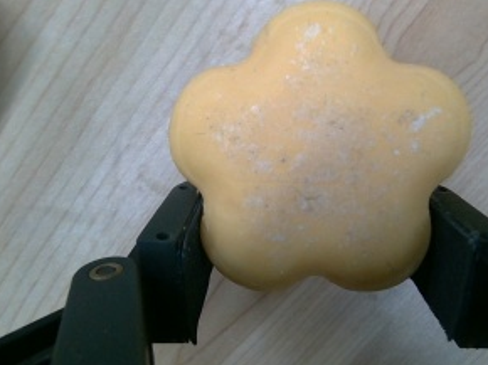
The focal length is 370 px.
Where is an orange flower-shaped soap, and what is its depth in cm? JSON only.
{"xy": [322, 130], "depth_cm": 6.9}
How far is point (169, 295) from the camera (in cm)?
7.2
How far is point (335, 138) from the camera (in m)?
0.07
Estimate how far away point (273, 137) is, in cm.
7.0
